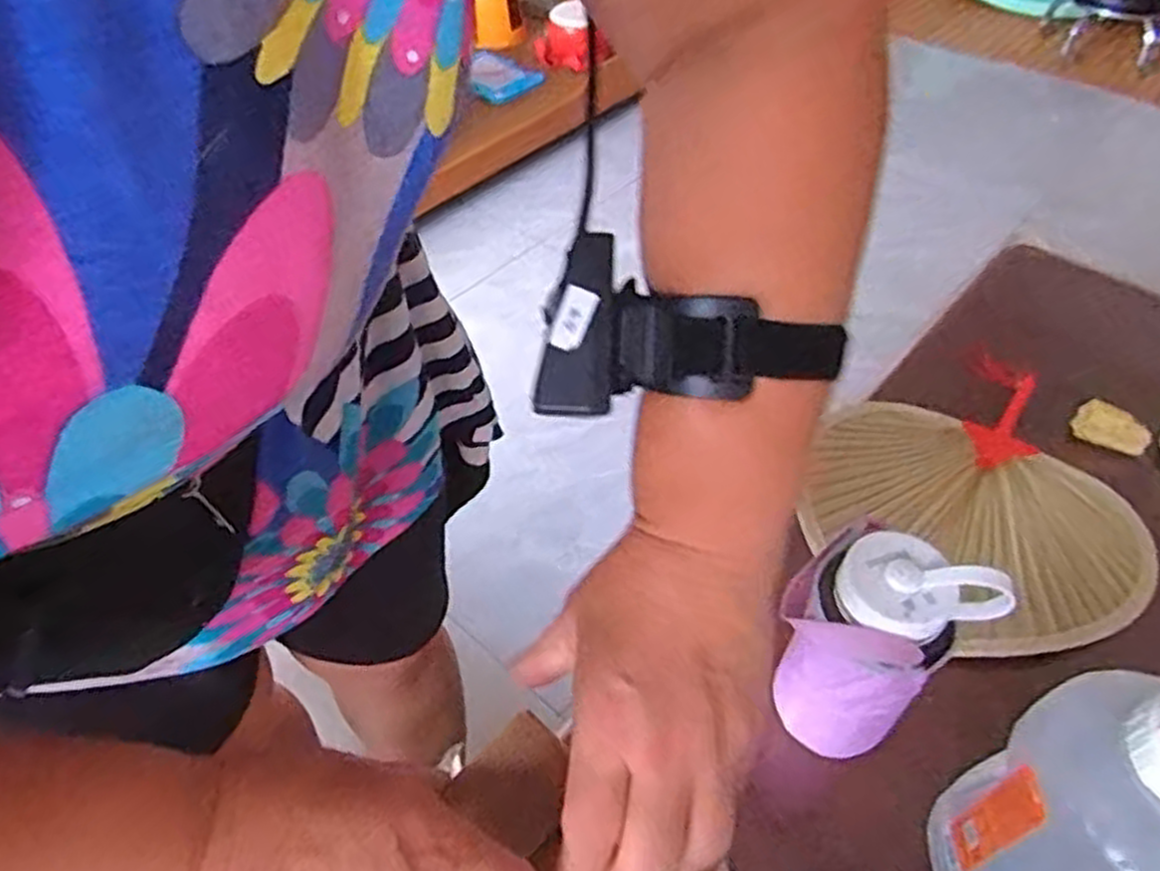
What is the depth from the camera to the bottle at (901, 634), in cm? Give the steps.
Edges: (806, 750), (992, 567)
Real size across the view ~ 17.6 cm
Apparent size = sqrt((992 - 806)**2 + (750 - 567)**2) = 261 px
Focal length ~ 790 px
Distance from the camera = focal length * real size / apparent size = 790 * 17.6 / 261 = 53.3 cm
